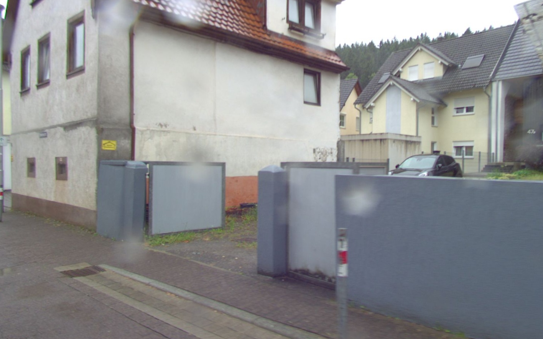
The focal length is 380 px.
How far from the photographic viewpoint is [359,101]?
3209 cm

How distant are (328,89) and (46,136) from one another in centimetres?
884

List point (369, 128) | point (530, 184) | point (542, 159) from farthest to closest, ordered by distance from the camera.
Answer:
point (369, 128) → point (542, 159) → point (530, 184)

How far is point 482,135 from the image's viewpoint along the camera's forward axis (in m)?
24.9

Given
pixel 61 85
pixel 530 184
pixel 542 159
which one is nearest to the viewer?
pixel 61 85

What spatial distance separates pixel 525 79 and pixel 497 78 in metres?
1.60

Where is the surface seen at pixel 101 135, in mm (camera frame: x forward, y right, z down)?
(8461, -3651, -724)

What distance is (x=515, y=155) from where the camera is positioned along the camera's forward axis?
2568cm

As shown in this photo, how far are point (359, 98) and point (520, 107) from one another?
12084mm

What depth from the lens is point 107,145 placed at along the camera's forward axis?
8.52 m

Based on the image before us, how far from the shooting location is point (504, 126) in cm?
2423

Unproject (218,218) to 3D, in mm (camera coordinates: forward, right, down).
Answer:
(8939, -1214, 1112)

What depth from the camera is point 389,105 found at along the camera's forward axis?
26970mm

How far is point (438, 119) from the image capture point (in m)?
27.3

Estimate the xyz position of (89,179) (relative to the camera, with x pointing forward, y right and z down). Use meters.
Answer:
(8.67, -3.99, 0.21)

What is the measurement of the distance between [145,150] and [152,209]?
1757mm

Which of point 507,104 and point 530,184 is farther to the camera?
point 507,104

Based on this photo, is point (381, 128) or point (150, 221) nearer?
point (150, 221)

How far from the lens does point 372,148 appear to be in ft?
53.1

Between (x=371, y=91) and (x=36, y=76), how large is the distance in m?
26.3

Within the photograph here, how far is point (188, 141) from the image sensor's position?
9863 mm

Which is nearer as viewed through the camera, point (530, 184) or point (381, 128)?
point (530, 184)

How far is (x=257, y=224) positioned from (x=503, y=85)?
22.2 m
